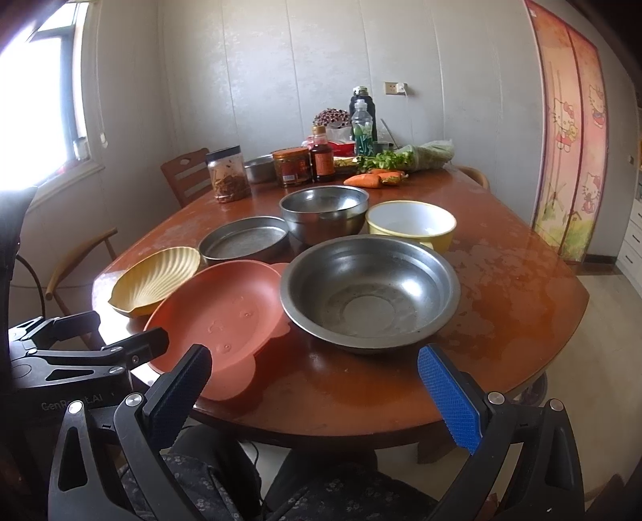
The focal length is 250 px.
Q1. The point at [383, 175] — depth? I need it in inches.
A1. Around 20.9 inches.

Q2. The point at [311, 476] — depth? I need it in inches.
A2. Around 10.3 inches.

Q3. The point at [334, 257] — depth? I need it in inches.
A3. Around 9.7 inches.

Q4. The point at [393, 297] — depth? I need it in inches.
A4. Around 9.1 inches.

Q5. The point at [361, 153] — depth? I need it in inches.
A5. Around 29.8 inches.

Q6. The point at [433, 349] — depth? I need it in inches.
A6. Around 4.0 inches.

